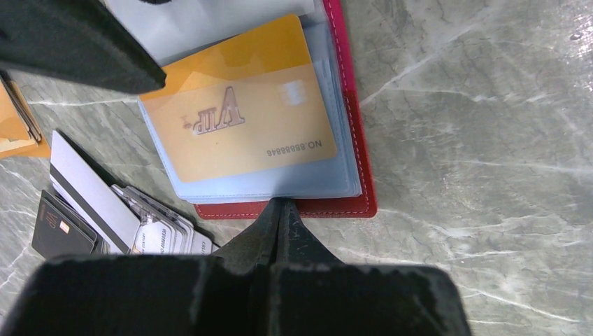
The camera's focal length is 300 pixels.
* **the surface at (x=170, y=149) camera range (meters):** 0.15
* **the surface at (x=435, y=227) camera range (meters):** 0.13
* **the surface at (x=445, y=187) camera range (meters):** 0.12
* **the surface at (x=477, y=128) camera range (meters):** 0.11
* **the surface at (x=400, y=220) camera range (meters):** 0.14
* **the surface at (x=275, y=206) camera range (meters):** 0.13
